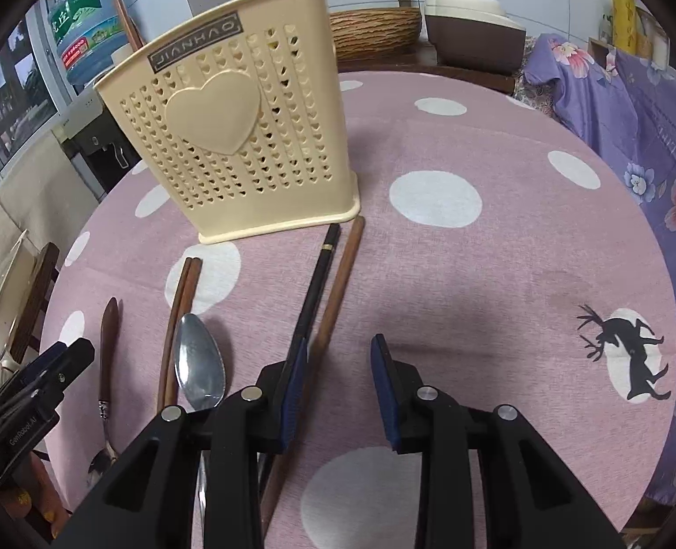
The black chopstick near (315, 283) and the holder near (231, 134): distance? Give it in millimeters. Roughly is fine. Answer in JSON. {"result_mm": 98}
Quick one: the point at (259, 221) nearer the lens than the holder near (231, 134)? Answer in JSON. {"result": false}
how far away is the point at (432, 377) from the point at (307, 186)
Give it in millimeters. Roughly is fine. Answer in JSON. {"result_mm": 131}
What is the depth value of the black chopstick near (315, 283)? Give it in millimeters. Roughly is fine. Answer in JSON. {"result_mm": 156}
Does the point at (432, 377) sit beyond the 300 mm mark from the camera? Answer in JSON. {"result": false}
